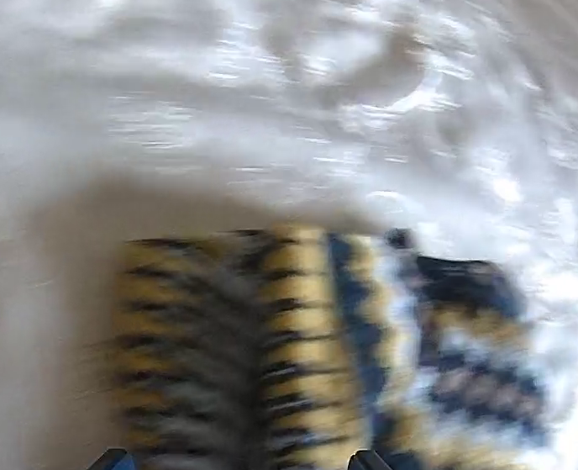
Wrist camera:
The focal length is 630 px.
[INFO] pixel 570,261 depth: 50.9 cm.
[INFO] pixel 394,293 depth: 26.4 cm.
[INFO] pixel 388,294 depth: 26.1 cm.
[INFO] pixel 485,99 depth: 53.7 cm.
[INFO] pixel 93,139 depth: 24.3 cm.
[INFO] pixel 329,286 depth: 24.3 cm.
